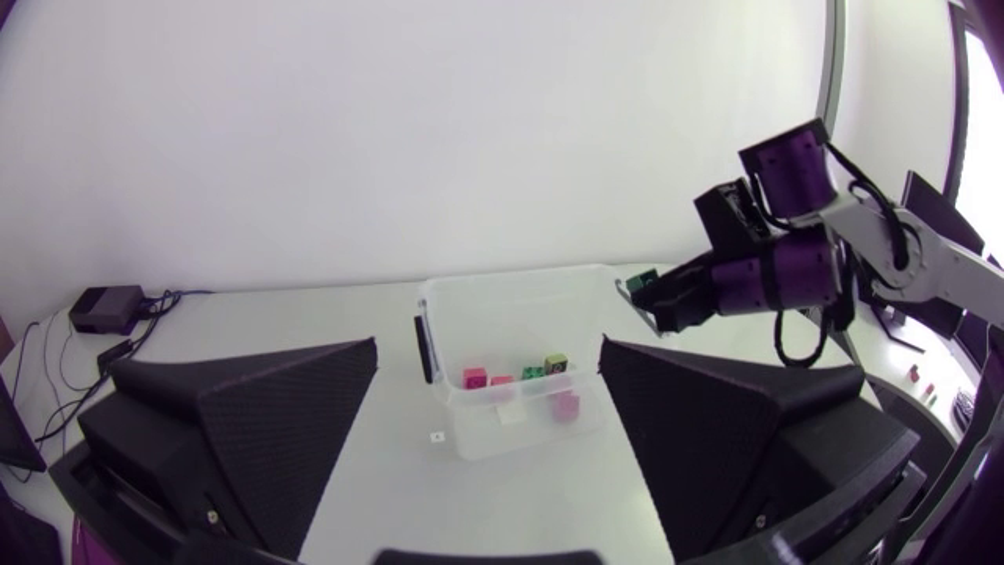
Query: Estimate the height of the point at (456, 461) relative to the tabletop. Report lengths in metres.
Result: 0.000
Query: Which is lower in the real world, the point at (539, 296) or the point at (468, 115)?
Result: point at (539, 296)
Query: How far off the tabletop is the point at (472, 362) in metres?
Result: 0.041
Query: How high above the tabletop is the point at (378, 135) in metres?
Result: 0.308
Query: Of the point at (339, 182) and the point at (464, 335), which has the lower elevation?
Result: point at (464, 335)
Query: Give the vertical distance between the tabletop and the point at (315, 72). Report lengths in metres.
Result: 0.430
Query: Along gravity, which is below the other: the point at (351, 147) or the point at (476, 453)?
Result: point at (476, 453)
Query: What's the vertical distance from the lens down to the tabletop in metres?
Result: 0.429
